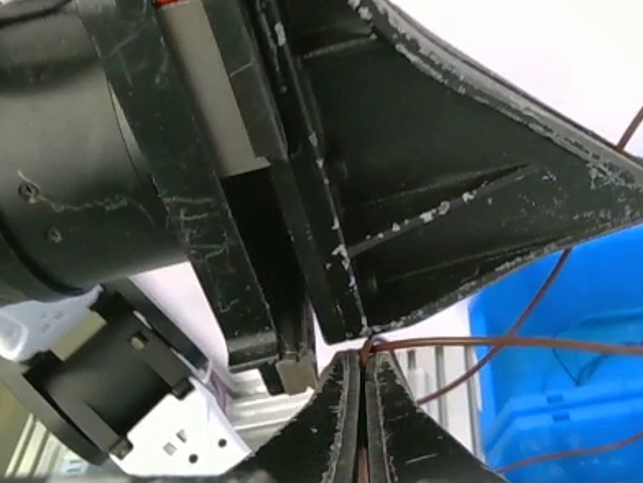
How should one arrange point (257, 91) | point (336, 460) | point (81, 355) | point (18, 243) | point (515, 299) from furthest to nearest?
point (515, 299) > point (81, 355) > point (18, 243) > point (257, 91) > point (336, 460)

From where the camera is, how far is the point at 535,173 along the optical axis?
0.143 m

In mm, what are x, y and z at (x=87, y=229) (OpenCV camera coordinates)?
(-44, -2, 124)

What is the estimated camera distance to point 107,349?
1.255 feet

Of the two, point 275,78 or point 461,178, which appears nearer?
point 275,78

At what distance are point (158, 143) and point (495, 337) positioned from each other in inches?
19.48

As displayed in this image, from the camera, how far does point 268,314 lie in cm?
12.4

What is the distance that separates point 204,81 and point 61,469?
73.8cm

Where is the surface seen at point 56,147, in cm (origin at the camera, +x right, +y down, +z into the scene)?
(-4.6, -1.6, 11.7)

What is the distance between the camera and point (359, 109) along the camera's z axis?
0.128 m

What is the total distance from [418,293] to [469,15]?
31.2 centimetres

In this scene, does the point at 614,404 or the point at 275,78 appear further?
the point at 614,404

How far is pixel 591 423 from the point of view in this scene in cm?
42.1

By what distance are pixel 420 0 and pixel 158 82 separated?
34.1cm

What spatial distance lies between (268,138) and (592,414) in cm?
39.0

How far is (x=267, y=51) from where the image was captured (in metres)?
0.109

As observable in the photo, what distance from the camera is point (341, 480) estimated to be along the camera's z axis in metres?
0.074

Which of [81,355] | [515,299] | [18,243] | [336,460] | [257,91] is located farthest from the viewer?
[515,299]

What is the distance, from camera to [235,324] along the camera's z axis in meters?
0.125

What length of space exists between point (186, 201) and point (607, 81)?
0.399 metres

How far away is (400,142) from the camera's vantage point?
133 millimetres

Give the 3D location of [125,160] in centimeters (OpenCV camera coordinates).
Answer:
(-3.4, -1.4, 11.7)

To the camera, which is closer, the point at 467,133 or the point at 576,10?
the point at 467,133
